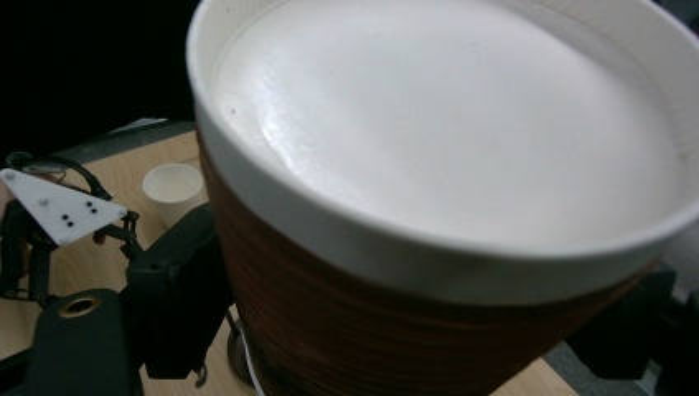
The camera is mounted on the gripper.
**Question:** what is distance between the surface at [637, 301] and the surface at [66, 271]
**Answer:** 60.4 cm

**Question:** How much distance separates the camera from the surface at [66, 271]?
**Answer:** 47.9 cm

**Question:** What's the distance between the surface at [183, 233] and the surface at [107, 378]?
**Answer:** 3.1 cm

